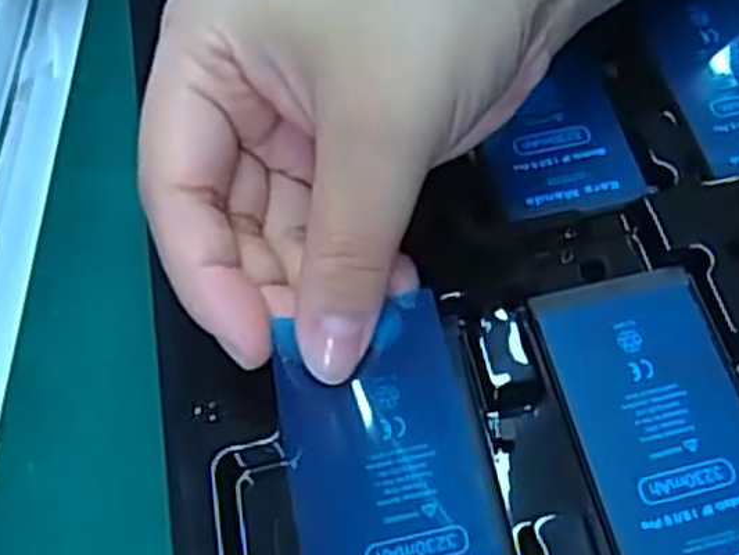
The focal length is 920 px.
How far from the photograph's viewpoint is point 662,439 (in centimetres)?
21.4

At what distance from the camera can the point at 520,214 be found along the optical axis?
25.7cm

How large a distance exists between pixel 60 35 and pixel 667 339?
29.9 cm

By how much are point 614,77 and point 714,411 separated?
0.11 m

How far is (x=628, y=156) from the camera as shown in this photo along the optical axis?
0.854 ft

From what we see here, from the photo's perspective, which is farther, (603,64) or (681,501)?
(603,64)

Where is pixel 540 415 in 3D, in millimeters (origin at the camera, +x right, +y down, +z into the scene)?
(43, 35, 225)

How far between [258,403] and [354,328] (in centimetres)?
3.8

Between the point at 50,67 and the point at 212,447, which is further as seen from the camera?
the point at 50,67

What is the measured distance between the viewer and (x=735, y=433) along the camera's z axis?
0.21 m

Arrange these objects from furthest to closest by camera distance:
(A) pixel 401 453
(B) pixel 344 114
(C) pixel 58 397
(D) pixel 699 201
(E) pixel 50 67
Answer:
(E) pixel 50 67 > (C) pixel 58 397 > (D) pixel 699 201 > (A) pixel 401 453 > (B) pixel 344 114

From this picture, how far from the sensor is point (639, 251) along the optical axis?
247 mm

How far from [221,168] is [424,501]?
89mm

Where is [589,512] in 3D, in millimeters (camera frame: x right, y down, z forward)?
(52, 55, 209)

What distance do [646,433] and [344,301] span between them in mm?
80

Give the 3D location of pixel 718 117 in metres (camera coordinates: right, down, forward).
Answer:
(0.106, -0.049, 0.267)

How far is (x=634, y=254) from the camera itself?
0.25 metres

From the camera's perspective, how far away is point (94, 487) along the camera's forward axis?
30.0 centimetres

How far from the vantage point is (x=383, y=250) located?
7.81 inches

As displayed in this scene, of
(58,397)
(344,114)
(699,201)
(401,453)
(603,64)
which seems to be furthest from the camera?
(58,397)

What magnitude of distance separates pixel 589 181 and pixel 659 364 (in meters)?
0.06

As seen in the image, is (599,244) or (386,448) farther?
(599,244)

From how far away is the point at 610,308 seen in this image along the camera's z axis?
234 millimetres
